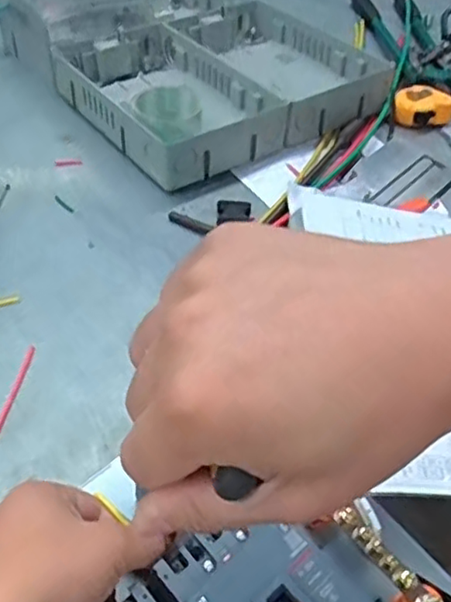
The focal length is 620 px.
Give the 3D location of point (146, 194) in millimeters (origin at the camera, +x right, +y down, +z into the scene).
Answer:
(-91, -122, 721)

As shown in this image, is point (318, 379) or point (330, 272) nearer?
point (318, 379)

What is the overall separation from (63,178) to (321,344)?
622mm

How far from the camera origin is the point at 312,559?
33.2cm

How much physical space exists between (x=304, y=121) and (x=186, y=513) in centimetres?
66.0

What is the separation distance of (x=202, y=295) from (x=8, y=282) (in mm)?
465

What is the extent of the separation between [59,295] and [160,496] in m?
0.412

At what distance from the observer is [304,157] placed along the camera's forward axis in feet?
2.587

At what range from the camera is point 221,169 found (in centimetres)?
75.6

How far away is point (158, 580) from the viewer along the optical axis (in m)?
0.317

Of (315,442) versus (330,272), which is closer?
(315,442)

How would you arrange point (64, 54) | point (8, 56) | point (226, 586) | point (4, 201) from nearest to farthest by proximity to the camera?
point (226, 586)
point (4, 201)
point (64, 54)
point (8, 56)

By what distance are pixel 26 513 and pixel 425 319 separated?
0.224 metres

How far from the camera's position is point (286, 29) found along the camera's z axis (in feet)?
3.153

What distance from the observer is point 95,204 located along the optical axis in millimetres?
702

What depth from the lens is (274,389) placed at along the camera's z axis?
18.2 cm

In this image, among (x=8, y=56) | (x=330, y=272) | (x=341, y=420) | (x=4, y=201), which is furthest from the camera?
(x=8, y=56)

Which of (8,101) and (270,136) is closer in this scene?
(270,136)

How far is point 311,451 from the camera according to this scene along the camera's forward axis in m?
0.186

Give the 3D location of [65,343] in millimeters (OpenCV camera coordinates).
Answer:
(-147, 39, 563)

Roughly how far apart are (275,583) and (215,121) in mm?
667

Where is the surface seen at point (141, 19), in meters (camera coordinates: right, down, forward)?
(-0.123, -0.410, 0.935)

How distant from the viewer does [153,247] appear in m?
0.657
